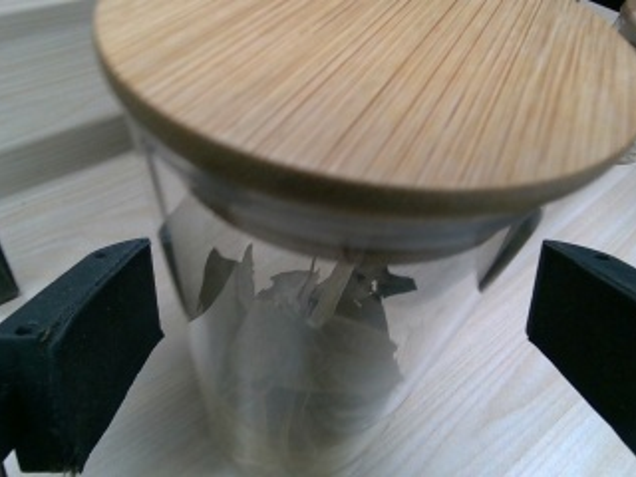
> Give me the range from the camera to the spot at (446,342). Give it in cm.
About 19.6 centimetres.
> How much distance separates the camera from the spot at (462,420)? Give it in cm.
Somewhere near 18.3 centimetres.
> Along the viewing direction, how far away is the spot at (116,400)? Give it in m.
The spot at (116,400) sits about 0.076 metres away.
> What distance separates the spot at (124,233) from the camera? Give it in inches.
About 8.8 inches from the camera.
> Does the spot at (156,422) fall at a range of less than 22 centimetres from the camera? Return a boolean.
True
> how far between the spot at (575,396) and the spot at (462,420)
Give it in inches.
Around 2.2 inches, point to point.
